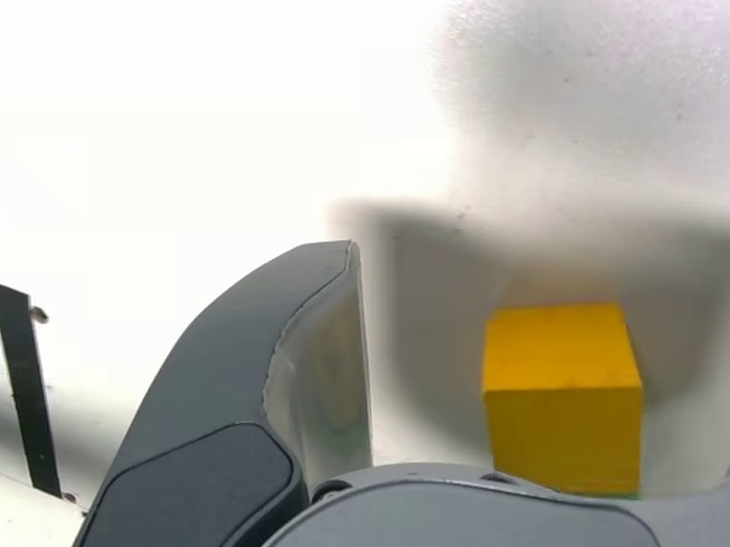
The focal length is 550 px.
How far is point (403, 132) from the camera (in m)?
0.160
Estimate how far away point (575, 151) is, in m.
0.150
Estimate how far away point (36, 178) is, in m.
0.204
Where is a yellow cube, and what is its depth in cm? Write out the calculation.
Position in the image: (565, 397)
Edge pixels: (483, 400), (643, 400)
Apparent size = 643 − 483 = 160 px
Actual size ≈ 4.1 cm
Distance = focal length × actual size ÷ apparent size = 550 × 4.1 ÷ 160 = 14.1 cm
